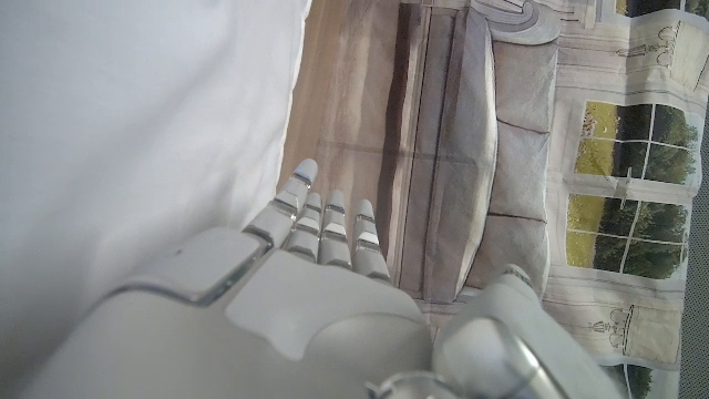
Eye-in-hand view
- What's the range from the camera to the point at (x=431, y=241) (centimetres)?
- Its depth is about 54.3 cm.
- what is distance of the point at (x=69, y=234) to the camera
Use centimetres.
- The depth is 8.8 cm.
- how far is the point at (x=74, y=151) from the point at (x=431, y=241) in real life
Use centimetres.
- Around 53.2 cm.
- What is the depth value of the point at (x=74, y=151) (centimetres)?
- Close to 8.4 cm.
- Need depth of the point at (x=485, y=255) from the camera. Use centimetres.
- It's 53.8 cm away.
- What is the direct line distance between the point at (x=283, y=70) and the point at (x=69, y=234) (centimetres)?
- Roughly 22.1 cm in a straight line.
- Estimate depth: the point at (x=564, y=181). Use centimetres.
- Depth: 56.3 cm.
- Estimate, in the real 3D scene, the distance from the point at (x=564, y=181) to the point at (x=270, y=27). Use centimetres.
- ~65.4 cm
